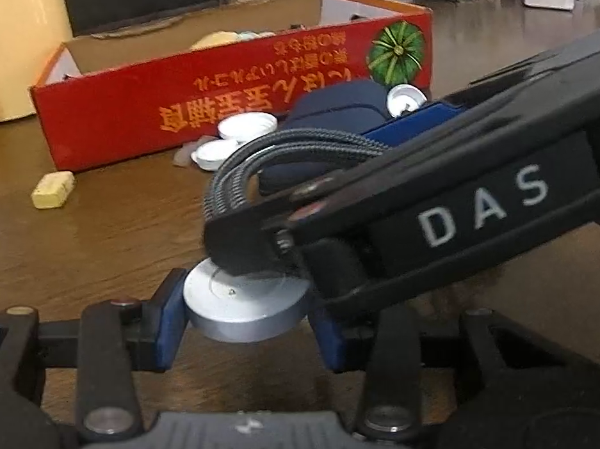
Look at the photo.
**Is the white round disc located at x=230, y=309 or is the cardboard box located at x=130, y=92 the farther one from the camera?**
The cardboard box.

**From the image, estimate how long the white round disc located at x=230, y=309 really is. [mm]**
32mm.

